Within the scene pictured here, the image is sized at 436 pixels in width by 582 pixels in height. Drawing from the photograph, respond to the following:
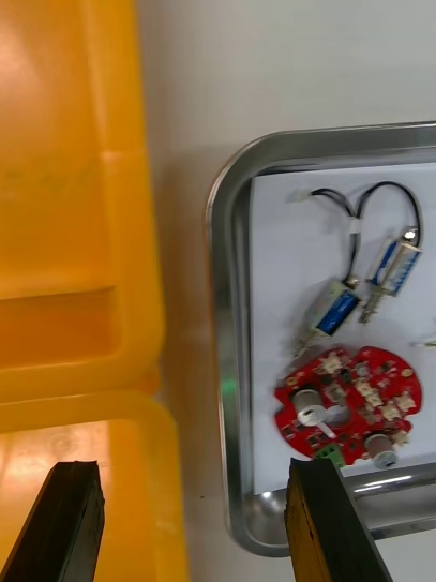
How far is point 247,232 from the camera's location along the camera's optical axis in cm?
22.5

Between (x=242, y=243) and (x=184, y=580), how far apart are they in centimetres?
17.5

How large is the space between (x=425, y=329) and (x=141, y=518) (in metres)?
0.222

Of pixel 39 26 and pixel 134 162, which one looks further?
pixel 39 26

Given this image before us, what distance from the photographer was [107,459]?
263 mm

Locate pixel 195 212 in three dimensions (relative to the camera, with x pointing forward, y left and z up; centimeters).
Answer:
(22.0, 1.2, 4.1)

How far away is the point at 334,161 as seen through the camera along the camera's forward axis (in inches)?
8.39

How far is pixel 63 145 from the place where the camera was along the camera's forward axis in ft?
0.643

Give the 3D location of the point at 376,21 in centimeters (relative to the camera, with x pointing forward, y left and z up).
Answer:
(20.5, -7.8, 13.3)

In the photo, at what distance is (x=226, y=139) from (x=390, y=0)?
104 mm

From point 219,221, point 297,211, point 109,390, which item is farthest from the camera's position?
point 297,211

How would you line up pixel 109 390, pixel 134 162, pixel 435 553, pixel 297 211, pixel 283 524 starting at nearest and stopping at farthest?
1. pixel 134 162
2. pixel 109 390
3. pixel 297 211
4. pixel 283 524
5. pixel 435 553

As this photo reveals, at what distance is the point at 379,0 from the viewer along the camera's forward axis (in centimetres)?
20.2

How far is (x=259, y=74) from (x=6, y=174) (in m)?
0.132

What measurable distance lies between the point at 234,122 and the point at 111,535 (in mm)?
272

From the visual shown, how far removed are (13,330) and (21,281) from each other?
0.120 ft

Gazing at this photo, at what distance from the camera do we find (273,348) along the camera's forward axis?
0.834 feet

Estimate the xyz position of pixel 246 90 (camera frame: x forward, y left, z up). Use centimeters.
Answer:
(20.5, -1.4, 9.9)

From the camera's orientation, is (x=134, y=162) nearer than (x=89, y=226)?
Yes

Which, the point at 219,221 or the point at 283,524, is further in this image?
the point at 283,524

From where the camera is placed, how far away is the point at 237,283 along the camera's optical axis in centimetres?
23.2

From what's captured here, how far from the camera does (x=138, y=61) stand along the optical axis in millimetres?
133

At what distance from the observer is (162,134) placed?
0.204 m
